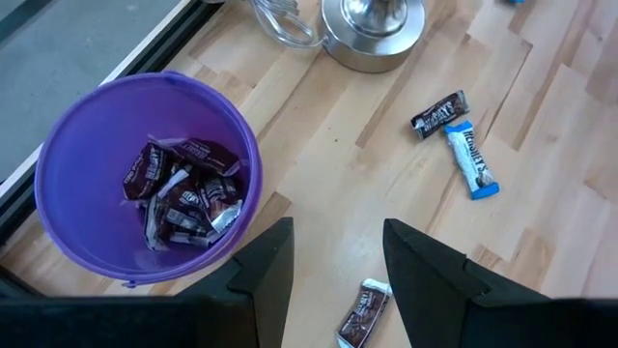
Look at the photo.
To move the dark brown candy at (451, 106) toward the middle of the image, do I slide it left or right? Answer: left
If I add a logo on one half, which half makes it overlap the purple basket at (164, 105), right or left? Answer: left
